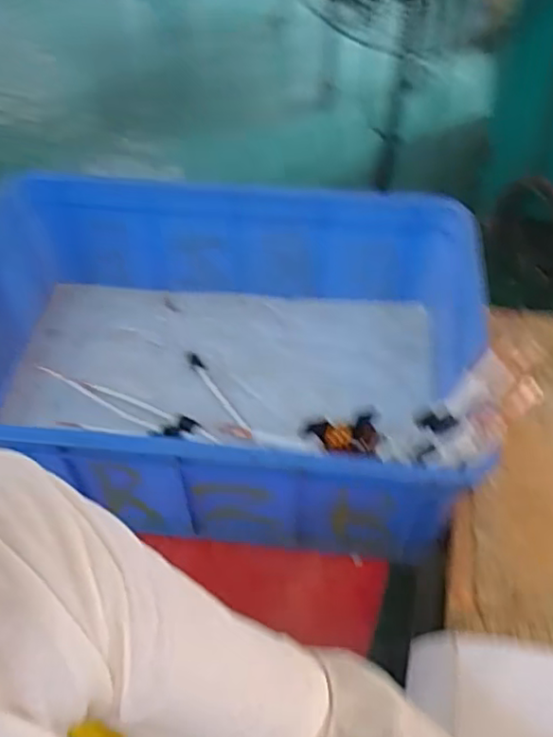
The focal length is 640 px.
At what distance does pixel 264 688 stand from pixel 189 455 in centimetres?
30.5

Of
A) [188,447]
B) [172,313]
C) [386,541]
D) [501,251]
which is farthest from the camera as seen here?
[501,251]

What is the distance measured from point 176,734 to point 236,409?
56.0 centimetres

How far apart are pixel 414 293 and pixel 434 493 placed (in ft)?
1.342

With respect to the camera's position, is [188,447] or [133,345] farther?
[133,345]

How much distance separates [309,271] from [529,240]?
49.54 inches

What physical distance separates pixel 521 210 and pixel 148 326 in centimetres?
143.0

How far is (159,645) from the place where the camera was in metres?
0.279

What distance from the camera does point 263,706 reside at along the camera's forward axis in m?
0.312

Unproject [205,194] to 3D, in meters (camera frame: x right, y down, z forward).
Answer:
(-0.094, -0.226, 0.856)

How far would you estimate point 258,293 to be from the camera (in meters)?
0.983

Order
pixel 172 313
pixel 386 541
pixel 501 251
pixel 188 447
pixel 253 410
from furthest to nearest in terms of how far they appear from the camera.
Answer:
1. pixel 501 251
2. pixel 172 313
3. pixel 253 410
4. pixel 386 541
5. pixel 188 447

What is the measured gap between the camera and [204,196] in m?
0.858

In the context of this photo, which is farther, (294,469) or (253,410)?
(253,410)

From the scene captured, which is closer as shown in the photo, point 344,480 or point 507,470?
point 344,480

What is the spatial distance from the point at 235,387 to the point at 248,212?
23.3 cm

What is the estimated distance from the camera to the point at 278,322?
3.128 ft

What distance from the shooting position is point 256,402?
849 millimetres

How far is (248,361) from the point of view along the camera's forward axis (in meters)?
0.898

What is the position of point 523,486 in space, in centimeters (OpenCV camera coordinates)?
(27.5, 13.3, 71.5)

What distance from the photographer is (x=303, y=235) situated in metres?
0.884

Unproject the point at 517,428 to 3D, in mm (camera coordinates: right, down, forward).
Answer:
(275, 69, 734)

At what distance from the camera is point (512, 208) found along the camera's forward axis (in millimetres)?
1984
